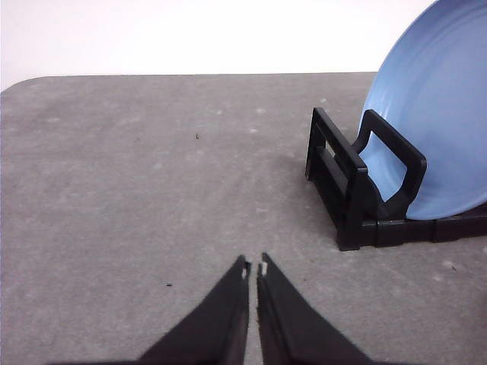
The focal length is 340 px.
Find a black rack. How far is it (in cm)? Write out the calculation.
Pixel: (367, 220)
Edges: (390, 125), (401, 243)
Apparent size = sqrt((401 - 390)^2 + (243 - 125)^2) = 119 px
Actual size: about 10.1 cm
Distance from the camera = focal length * actual size / apparent size = 340 * 10.1 / 119 = 28.9 cm
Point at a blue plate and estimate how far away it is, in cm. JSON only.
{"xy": [428, 89], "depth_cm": 33.3}
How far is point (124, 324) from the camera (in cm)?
22.9
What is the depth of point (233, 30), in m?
0.655
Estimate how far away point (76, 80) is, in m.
0.661
